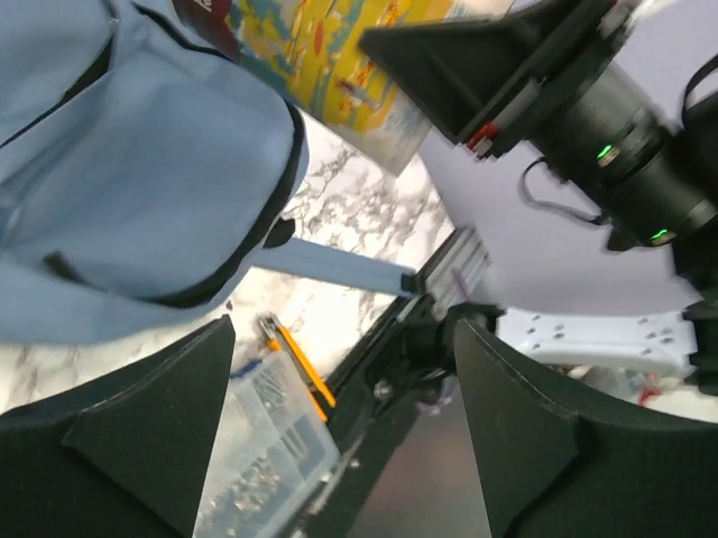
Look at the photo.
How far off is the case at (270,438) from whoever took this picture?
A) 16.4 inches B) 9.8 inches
A)
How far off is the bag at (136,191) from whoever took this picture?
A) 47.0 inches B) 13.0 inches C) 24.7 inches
B)
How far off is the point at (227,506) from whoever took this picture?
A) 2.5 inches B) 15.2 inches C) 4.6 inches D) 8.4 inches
B)
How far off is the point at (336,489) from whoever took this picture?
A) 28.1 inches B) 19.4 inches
B)
